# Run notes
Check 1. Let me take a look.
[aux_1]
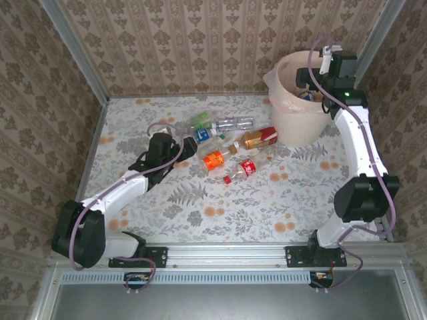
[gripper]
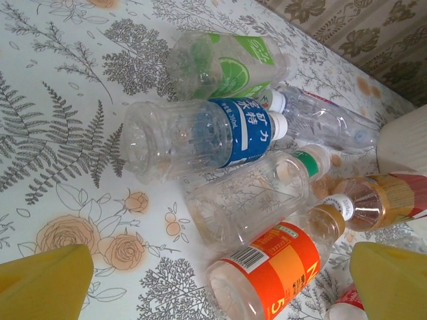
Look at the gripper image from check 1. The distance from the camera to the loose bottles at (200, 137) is 19.8 cm.
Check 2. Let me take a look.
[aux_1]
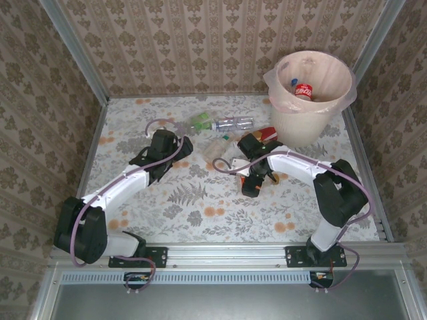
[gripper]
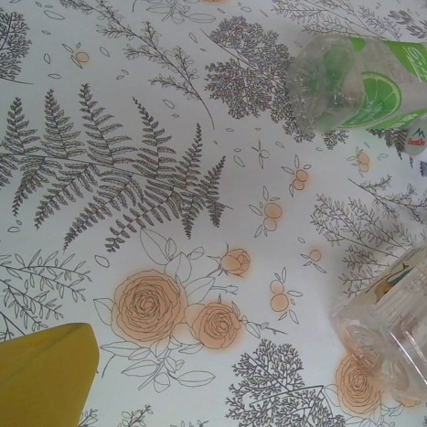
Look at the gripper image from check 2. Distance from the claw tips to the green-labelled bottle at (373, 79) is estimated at 19.6 cm.
